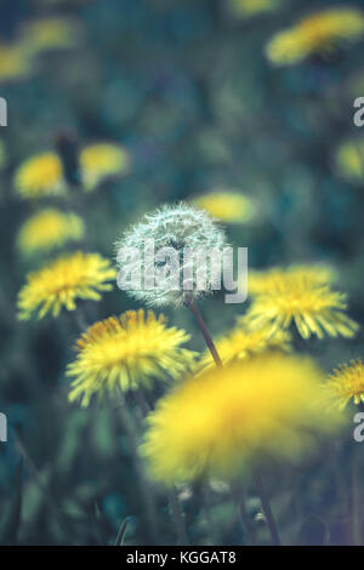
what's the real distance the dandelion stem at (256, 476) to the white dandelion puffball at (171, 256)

Around 8.0 centimeters.

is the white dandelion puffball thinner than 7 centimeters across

Yep.

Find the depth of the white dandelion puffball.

Around 27.4 centimeters.

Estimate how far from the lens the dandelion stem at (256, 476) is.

Around 24.5 centimeters.

